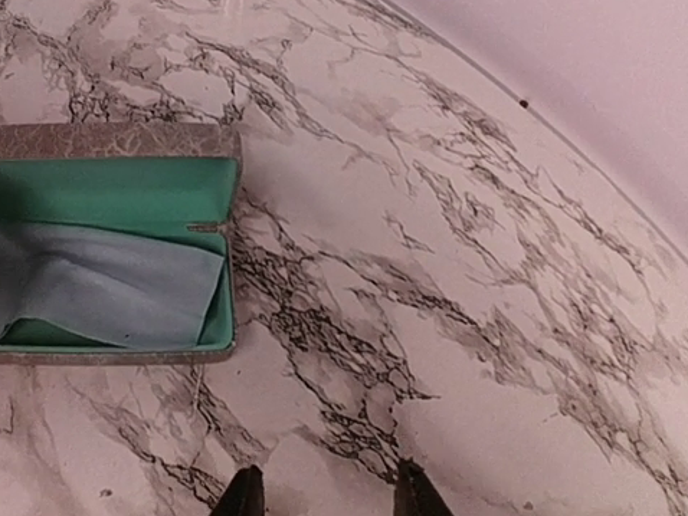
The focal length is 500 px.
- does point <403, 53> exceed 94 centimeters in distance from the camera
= No
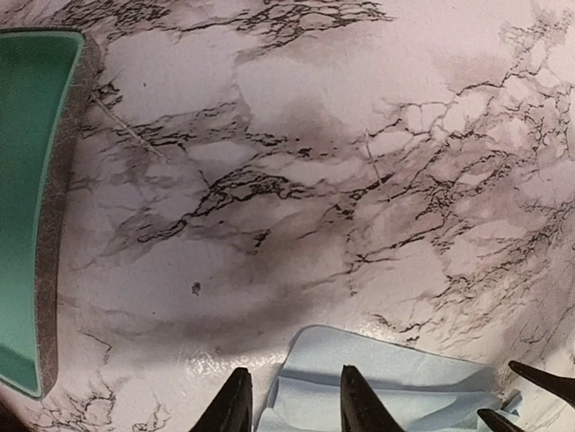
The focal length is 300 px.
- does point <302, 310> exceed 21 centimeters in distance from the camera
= No
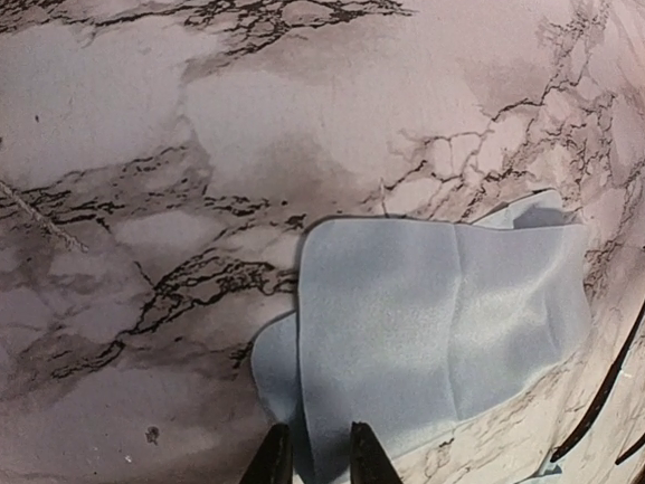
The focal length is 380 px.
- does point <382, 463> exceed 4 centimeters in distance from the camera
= Yes
